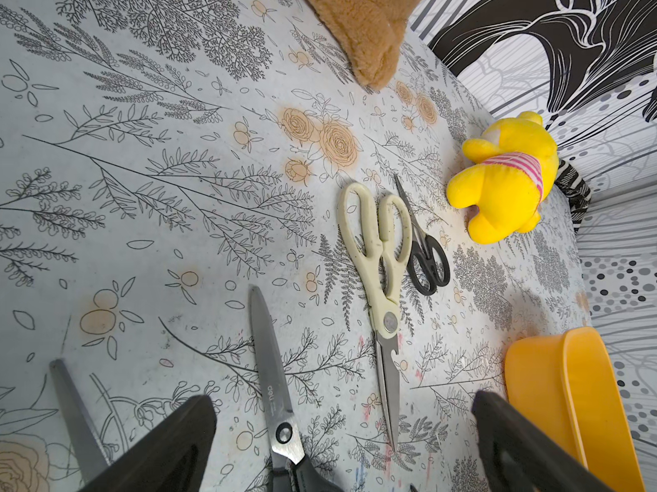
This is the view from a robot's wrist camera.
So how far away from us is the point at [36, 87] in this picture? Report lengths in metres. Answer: I'd estimate 0.142 m.
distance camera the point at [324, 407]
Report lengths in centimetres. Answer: Looks like 18.9 cm.
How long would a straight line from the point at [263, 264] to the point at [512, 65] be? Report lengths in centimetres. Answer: ~47.9 cm
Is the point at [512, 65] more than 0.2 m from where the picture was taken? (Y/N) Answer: Y.
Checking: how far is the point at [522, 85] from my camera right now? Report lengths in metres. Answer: I'd estimate 0.441 m.
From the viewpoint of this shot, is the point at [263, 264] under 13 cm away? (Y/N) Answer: N.
